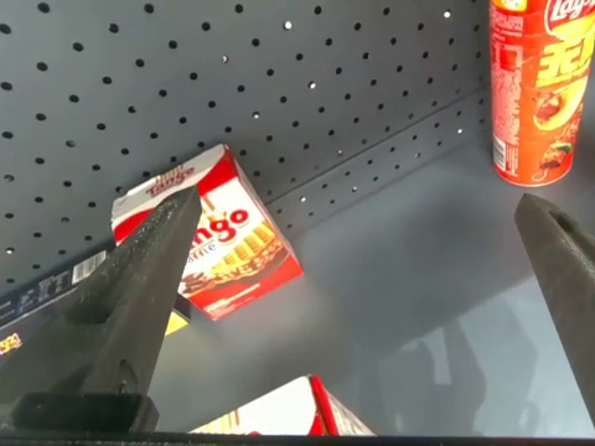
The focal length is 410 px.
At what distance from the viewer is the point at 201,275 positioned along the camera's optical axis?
1.106 feet

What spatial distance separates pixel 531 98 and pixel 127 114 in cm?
29.1

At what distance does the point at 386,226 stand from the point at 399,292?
0.075 meters

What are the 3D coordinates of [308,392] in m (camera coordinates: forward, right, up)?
(0.164, 0.004, -0.069)

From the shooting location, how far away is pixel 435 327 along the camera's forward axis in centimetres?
30.7

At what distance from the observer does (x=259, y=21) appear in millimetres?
279

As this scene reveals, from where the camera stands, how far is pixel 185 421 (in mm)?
335

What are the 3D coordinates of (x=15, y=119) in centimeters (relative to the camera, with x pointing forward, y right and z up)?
(27.2, -18.1, 6.7)

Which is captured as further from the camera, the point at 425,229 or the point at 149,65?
the point at 425,229

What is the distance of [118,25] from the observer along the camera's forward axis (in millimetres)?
256

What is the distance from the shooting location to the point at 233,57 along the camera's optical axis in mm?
289

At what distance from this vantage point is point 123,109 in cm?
29.0

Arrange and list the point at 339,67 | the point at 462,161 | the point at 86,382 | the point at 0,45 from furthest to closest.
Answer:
the point at 462,161, the point at 339,67, the point at 0,45, the point at 86,382

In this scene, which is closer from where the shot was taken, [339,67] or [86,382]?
[86,382]

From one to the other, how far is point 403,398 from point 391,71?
0.256 m

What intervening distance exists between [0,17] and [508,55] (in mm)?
315

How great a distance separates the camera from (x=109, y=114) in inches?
11.38

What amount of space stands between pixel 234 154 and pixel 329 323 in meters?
0.162

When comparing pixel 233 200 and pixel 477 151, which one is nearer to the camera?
pixel 233 200

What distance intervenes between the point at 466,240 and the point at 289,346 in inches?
7.00

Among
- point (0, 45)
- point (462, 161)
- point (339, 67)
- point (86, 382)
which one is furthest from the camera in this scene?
point (462, 161)

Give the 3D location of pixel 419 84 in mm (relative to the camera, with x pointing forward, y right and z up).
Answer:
(347, 107, 121)

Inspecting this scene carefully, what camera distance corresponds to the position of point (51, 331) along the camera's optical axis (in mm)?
76
